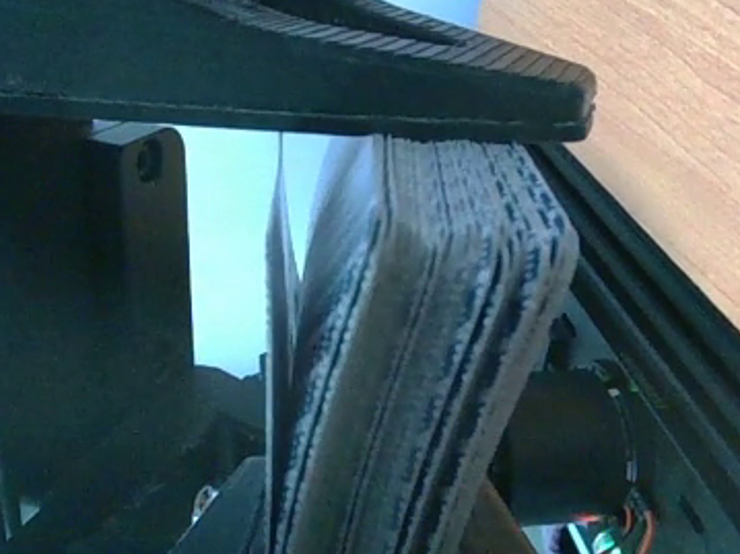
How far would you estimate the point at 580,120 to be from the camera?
89mm

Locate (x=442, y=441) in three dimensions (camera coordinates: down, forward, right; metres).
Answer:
(0.013, 0.067, 0.006)

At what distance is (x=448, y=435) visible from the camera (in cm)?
6.7

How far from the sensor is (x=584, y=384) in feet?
1.107

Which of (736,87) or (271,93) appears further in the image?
(736,87)

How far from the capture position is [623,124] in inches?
13.45

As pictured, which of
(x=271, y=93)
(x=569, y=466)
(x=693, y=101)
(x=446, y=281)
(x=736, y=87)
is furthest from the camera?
(x=569, y=466)

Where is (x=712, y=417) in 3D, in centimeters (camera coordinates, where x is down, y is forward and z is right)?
(5.1, 30.2, 12.6)

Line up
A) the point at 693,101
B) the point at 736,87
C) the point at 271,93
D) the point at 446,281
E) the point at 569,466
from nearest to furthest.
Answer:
the point at 446,281
the point at 271,93
the point at 736,87
the point at 693,101
the point at 569,466

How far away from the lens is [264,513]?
3.06 inches

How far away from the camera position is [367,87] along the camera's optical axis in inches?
3.29

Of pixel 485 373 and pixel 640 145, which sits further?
pixel 640 145

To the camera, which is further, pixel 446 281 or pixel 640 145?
pixel 640 145

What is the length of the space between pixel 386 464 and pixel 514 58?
0.049 m

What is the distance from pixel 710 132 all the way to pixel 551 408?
0.122 m

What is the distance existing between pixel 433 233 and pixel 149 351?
103 mm

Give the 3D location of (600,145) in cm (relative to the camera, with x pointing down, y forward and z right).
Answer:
(-5.9, 36.1, 10.4)

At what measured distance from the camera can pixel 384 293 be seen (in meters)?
0.063

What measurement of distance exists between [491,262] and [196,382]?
115 millimetres

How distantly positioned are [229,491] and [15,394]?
0.200 feet

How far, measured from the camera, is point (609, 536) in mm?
348

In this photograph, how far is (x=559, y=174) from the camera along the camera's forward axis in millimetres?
407
